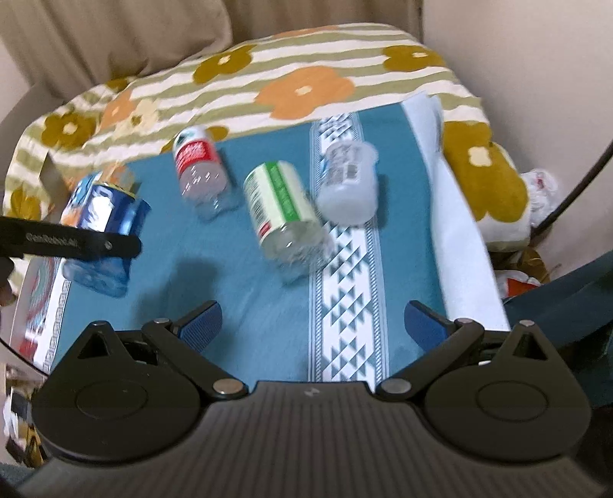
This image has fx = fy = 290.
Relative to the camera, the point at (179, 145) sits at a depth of 33.3 centimeters.
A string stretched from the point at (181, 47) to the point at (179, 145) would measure 121.3 centimeters.
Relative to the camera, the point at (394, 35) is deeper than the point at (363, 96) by 21.4 centimeters.
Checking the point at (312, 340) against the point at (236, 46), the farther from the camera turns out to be the point at (236, 46).
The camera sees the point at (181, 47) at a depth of 108.3 centimeters.
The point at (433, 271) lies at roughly 25.8 centimeters from the camera.
